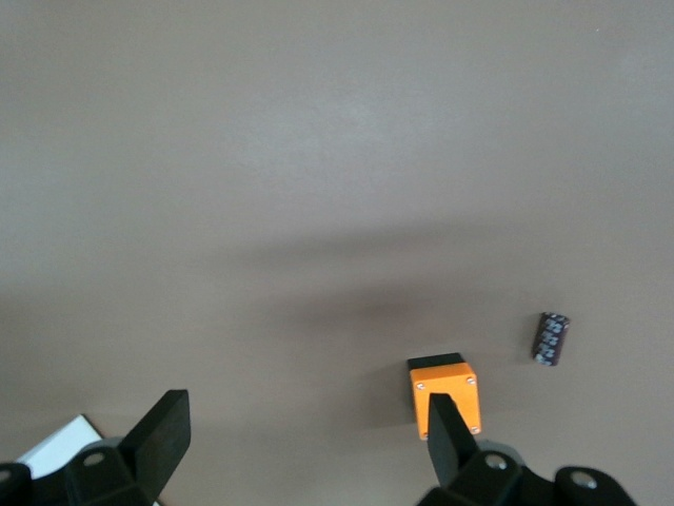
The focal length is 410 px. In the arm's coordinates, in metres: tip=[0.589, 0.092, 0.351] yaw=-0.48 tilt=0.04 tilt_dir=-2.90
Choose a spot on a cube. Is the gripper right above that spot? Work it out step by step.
Cube: pixel (442, 377)
Spot straight below the gripper: (337, 261)
Offset right in the picture ≈ 0.124 m
Offset up in the picture ≈ -0.132 m
Picture right, in the arm's axes = (cos(yaw), sin(yaw)) = (cos(-0.48), sin(-0.48)) = (0.887, -0.462)
Picture up, in the arm's axes = (-sin(yaw), cos(yaw)) = (0.462, 0.887)
Move = offset right · picture right + offset up · picture up = 0.124 · (0.887, -0.462) + (-0.132) · (0.462, 0.887) = (0.049, -0.174) m
Goal = tip + move = (0.589, 0.092) + (0.049, -0.174) = (0.638, -0.082) m
Distance to move = √(0.049² + (-0.174)²) = 0.181 m
Lined up (within 0.02 m)? 0.181 ≥ 0.02, so no
